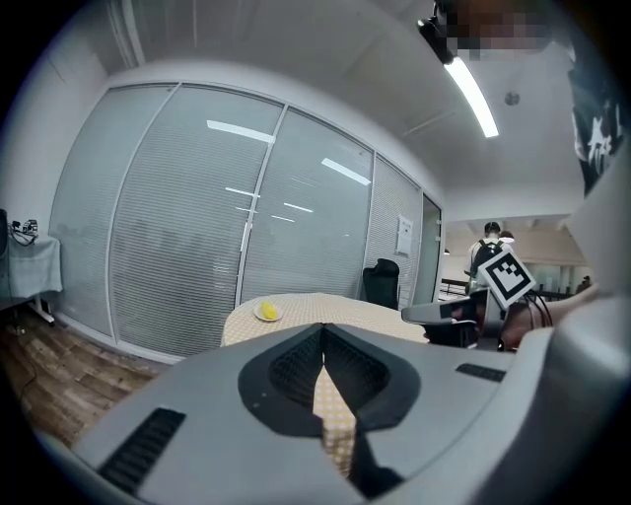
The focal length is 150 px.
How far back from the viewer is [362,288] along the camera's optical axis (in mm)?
1454

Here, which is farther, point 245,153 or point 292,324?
point 245,153

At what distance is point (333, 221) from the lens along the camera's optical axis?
1283mm

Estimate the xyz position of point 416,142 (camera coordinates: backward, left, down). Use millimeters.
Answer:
(-1951, -1718, -1897)

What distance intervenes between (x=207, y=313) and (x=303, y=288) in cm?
74.3

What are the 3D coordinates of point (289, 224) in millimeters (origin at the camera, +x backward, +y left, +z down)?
(-1113, 213, -209)

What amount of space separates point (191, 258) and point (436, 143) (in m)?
4.018

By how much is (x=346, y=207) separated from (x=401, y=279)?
3.920 ft

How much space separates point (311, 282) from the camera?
1208 millimetres

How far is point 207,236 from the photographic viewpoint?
0.864 metres

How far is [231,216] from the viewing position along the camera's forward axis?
93.0 cm

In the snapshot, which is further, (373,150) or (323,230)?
(373,150)

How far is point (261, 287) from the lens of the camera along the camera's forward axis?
1.039 m

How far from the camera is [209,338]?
0.866m

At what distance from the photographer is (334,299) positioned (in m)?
1.038

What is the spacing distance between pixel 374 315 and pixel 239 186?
1.217 metres

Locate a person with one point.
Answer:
[490,250]

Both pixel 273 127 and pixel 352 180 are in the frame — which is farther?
pixel 352 180

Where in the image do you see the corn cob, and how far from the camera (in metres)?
(268,313), 0.556 metres
